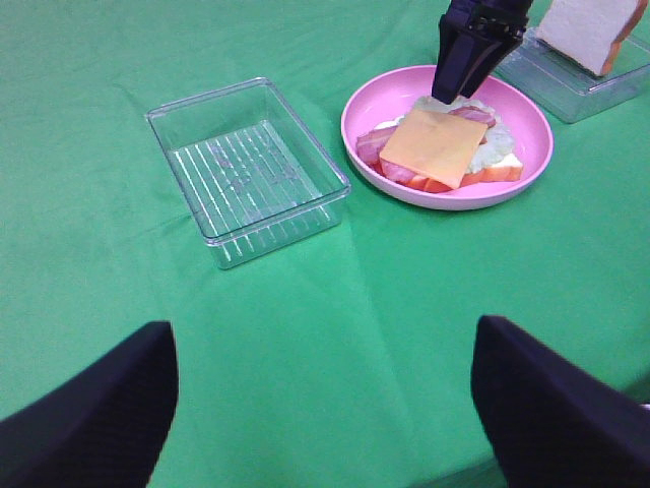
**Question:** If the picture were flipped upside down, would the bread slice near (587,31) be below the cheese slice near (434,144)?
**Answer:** yes

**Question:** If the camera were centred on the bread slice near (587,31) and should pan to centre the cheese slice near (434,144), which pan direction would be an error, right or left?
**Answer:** right

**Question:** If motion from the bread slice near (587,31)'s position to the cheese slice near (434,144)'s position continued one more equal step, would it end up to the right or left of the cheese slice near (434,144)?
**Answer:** left

